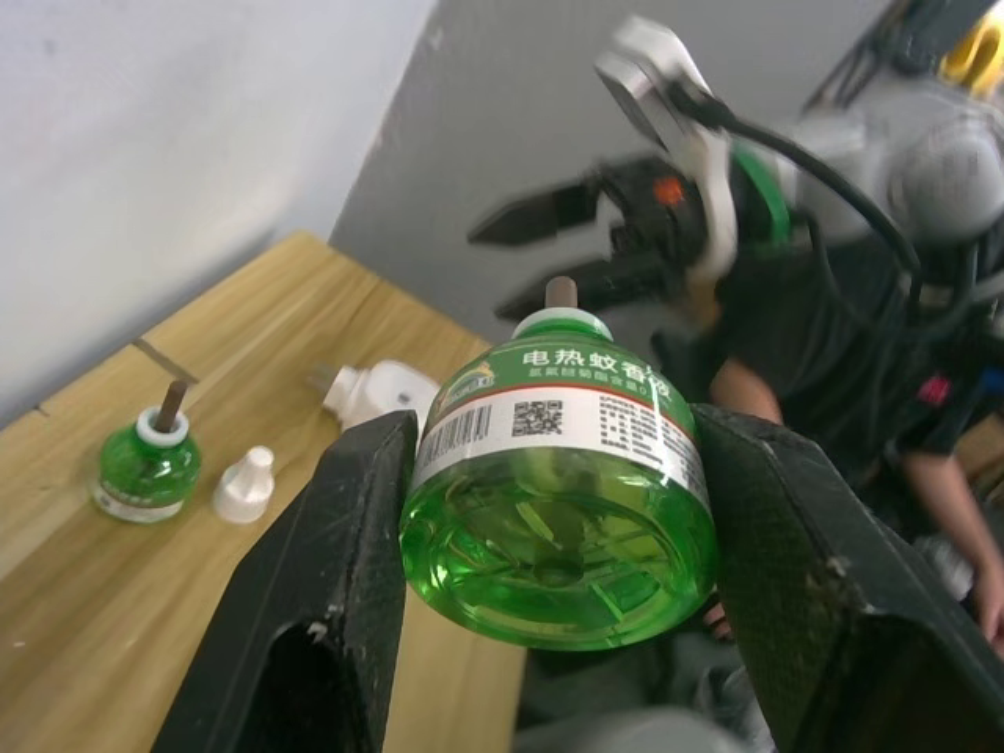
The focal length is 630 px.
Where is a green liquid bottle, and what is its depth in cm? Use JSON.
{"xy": [556, 487], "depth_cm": 7.4}
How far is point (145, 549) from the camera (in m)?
0.287
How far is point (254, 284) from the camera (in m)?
0.467
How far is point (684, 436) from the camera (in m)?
0.085
